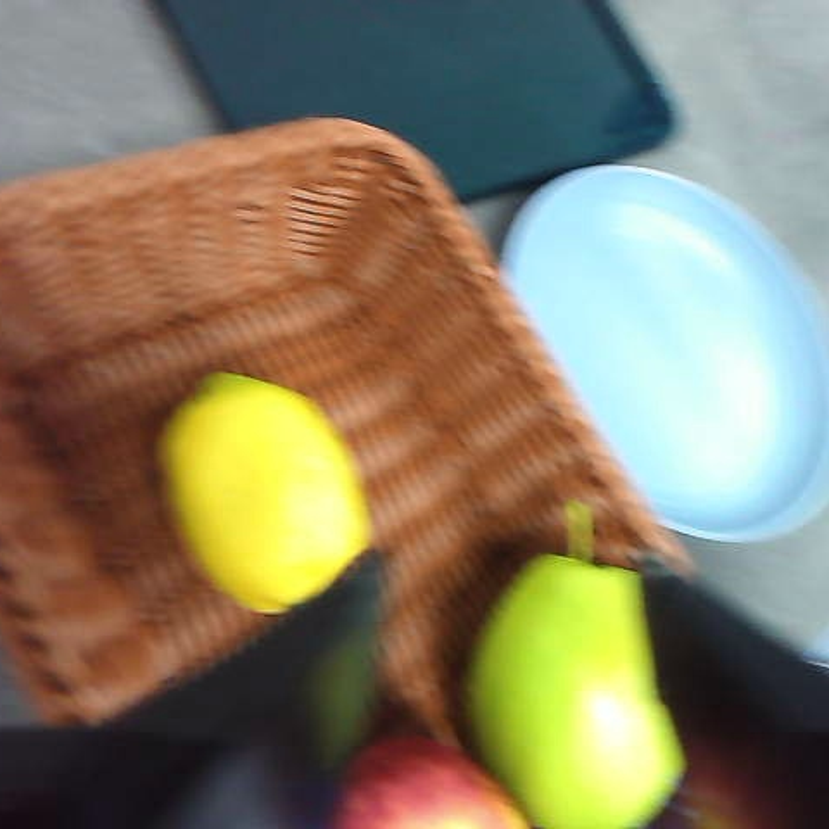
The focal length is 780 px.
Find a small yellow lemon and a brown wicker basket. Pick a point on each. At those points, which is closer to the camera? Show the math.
Small yellow lemon: at (263, 491), depth ≈ 23.7 cm
Brown wicker basket: at (68, 277), depth ≈ 26.1 cm
Depths: 23.7 < 26.1
Answer: small yellow lemon
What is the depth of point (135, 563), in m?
0.26
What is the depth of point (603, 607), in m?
0.26
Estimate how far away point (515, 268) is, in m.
0.39
